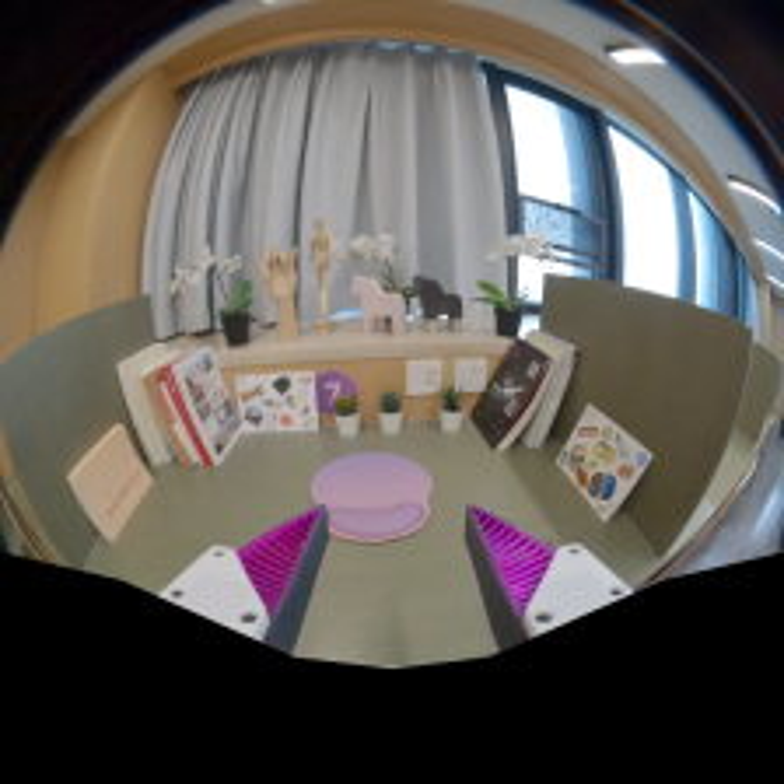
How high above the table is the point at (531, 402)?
It's 12.2 centimeters up.
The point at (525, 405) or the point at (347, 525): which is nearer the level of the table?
The point at (347, 525) is lower.
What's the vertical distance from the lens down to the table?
The camera is at 38.9 centimeters.
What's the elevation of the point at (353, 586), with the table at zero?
Its height is 0.0 centimeters.
